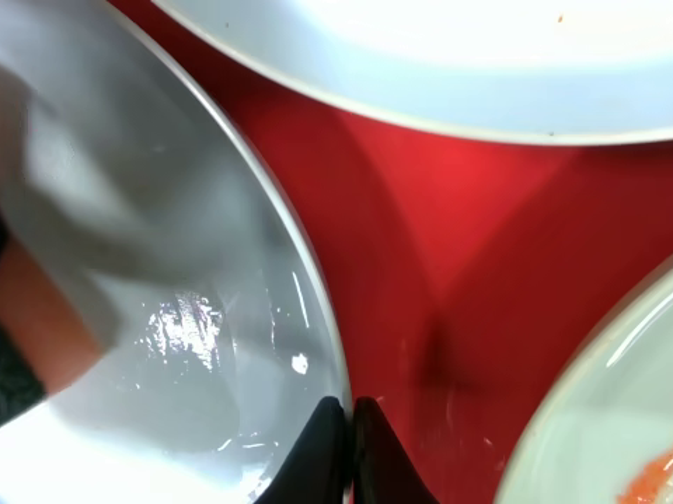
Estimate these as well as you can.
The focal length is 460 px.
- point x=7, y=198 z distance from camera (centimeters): 11.2
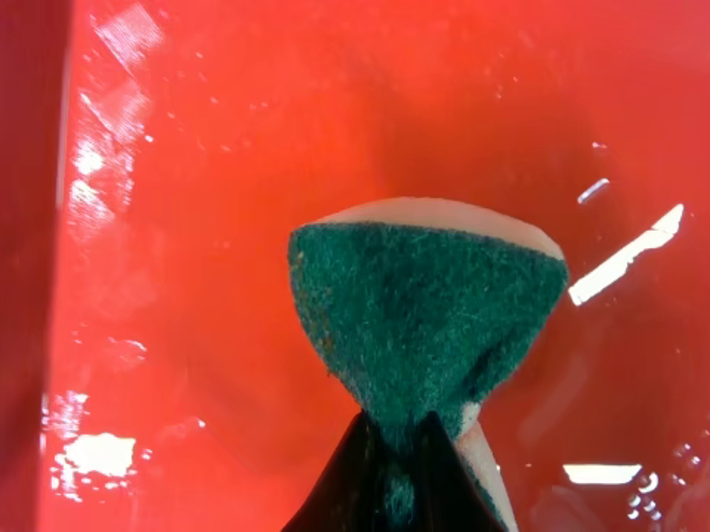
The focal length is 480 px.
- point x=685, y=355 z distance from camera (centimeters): 16.8
